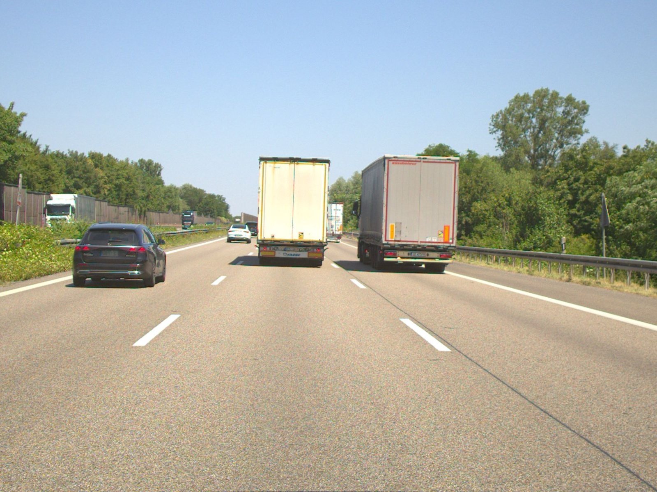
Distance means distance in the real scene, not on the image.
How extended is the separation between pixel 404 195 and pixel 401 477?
38.3 metres

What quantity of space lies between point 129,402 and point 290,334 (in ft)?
24.9

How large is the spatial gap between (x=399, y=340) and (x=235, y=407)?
7.44m

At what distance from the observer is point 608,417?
1141 centimetres

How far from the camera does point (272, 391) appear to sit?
12.8 meters

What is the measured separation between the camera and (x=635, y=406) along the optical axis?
40.3ft

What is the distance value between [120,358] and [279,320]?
663cm

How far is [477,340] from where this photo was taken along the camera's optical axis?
19171 millimetres

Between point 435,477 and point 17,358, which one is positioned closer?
point 435,477

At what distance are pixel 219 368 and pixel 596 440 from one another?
560cm

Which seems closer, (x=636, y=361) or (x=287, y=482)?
(x=287, y=482)

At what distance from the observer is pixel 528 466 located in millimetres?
8966

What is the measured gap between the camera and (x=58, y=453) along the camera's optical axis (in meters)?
9.25

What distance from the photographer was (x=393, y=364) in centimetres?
1571

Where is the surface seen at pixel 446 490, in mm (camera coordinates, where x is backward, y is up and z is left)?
(-8314, -1434, -696)

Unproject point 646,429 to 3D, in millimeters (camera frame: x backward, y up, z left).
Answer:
(-10774, -1392, -2428)

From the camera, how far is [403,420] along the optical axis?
1099cm

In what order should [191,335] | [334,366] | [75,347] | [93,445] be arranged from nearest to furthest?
[93,445] < [334,366] < [75,347] < [191,335]

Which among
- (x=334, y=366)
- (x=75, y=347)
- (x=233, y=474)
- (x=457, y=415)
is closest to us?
(x=233, y=474)

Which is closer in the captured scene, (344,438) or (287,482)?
(287,482)

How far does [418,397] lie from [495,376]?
2.07m

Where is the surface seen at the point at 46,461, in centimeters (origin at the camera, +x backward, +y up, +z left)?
(-897, -137, 180)

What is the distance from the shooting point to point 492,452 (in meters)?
9.57
